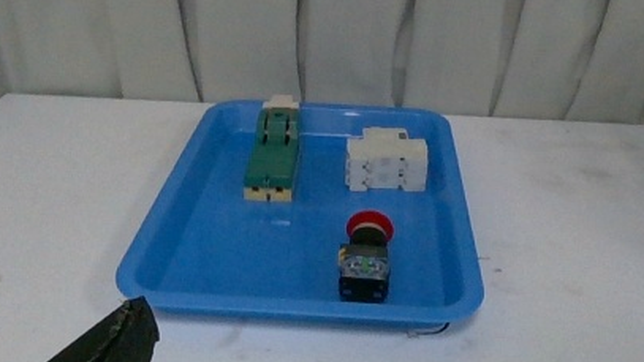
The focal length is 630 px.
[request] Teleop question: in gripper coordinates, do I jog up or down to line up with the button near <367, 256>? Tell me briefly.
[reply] Shift down.
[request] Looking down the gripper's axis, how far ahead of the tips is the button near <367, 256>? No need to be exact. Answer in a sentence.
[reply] For the fingertips to be even with the button near <367, 256>, the arm must advance 30 cm.
